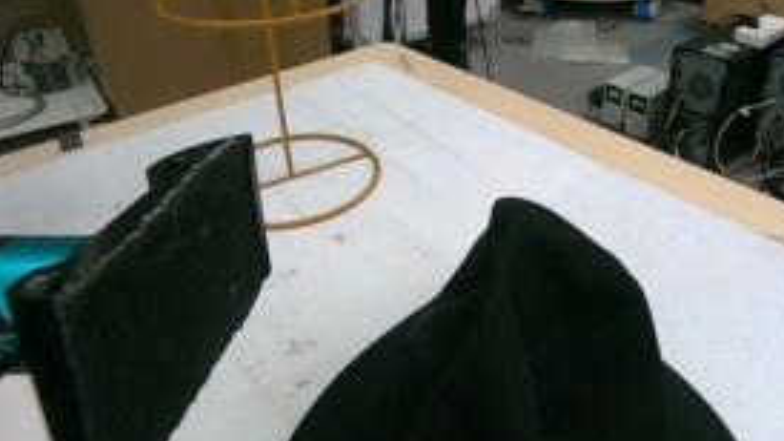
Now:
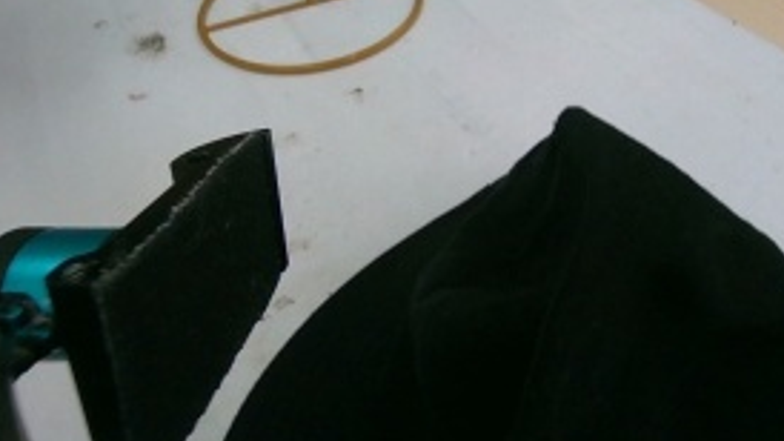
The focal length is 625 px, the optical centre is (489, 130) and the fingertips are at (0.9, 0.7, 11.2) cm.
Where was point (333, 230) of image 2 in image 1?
[334, 332]
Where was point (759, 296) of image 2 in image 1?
[603, 273]
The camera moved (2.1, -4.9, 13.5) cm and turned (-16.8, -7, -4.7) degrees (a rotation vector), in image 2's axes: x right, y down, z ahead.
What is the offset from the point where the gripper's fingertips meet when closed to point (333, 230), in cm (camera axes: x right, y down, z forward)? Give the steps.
In image 1: (334, 332)
Lens distortion: small
Corrected for the turn = (334, 332) rotated by (16.8, 7, 4.7) degrees = (411, 131)
Disparity in y = 131 − 230 = -99 px
Pixels from centre = 131 − 130 = 1 px
Depth = (focal length × move down − pixels from centre × move ahead) / disparity = (625 × (-4.9) − 1 × 13.5) / (-99) = (-3062.5 − 13.5) / (-99) = -3076 / (-99) = 31.1 cm
Right of the camera = (x − centre x) × depth / focal length = (333 − 489) × 31.1 / 625 = -7.8 cm
Down from the camera = (y − centre y) × depth / focal length = (230 − 130) × 31.1 / 625 = 5.0 cm
From the fingertips = (right, down, depth) − fingertips = (-7.8, 5.0, 31.1) − (0.9, 0.7, 11.2) = (-8.7, 4.3, 19.9) cm
Would the fingertips close on that exact spot? no
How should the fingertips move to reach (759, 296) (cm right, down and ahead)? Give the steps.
In image 1: (603, 273)
Lens distortion: small
Corrected for the turn = (603, 273) rotated by (16.8, 7, 4.7) degrees = (676, 101)
Disparity in y = 101 − 296 = -195 px
Pixels from centre = 101 − 130 = -29 px
Depth = (focal length × move down − pixels from centre × move ahead) / disparity = (625 × (-4.9) − (-29) × 13.5) / (-195) = (-3062.5 − (-391.5)) / (-195) = -2671 / (-195) = 13.7 cm
Right of the camera = (x − centre x) × depth / focal length = (759 − 489) × 13.7 / 625 = 5.9 cm
Down from the camera = (y − centre y) × depth / focal length = (296 − 130) × 13.7 / 625 = 3.6 cm
From the fingertips = (right, down, depth) − fingertips = (5.9, 3.6, 13.7) − (0.9, 0.7, 11.2) = (5.0, 2.9, 2.5) cm
Would the fingertips close on that exact spot? no
